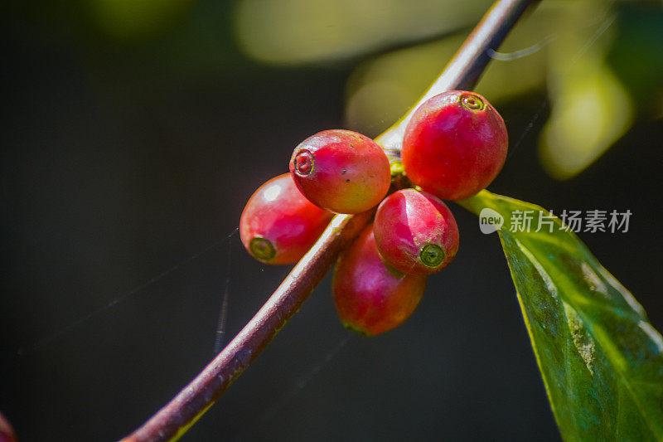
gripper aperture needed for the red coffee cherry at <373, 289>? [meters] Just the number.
0.014
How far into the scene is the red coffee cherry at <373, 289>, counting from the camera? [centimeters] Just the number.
10.5
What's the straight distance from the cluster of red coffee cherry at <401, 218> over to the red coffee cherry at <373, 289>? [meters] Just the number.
0.014
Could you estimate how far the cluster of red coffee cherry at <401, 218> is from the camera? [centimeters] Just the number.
9.5
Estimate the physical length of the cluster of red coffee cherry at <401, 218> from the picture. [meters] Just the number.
0.038
